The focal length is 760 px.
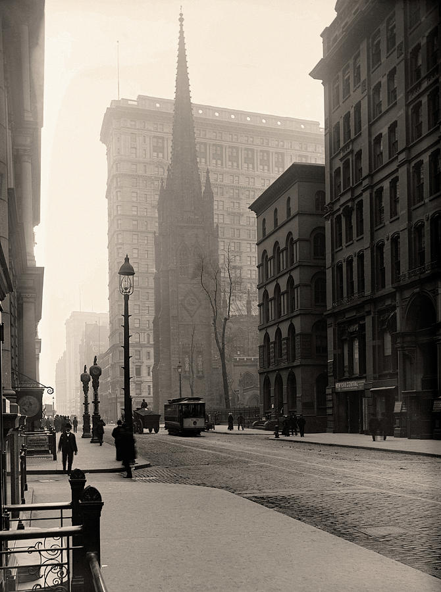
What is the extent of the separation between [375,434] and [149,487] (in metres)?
21.5

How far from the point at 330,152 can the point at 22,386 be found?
31.0m

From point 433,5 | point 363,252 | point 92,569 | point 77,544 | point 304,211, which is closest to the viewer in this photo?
point 92,569

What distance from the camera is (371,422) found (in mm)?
37656

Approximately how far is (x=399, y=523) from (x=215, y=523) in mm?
2857

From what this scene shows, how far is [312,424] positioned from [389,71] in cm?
2548

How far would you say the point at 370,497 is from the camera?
15258 millimetres

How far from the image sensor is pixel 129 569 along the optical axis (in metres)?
8.56

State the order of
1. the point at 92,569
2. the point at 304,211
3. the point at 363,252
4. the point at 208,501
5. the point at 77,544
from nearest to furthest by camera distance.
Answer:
1. the point at 92,569
2. the point at 77,544
3. the point at 208,501
4. the point at 363,252
5. the point at 304,211

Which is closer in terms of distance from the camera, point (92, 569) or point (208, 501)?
point (92, 569)

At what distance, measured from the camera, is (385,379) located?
43.2 metres

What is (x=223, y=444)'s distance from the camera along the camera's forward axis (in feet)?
129

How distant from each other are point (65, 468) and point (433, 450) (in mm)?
13456

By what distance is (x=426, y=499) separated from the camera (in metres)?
14.6

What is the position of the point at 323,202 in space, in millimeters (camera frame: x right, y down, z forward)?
(7855, -7103, 57969)

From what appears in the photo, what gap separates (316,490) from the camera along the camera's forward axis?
16.9 metres

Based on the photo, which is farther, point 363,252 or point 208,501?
point 363,252

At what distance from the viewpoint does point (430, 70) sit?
37.6 m

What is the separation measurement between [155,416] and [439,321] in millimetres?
32118

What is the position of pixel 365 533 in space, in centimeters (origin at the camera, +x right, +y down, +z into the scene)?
(211, 346, 1105)

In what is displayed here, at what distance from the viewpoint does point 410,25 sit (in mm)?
40219

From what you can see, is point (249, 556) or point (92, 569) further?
point (249, 556)

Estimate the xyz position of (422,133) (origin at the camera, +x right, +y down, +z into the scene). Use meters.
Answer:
(10.38, -8.34, 39.09)
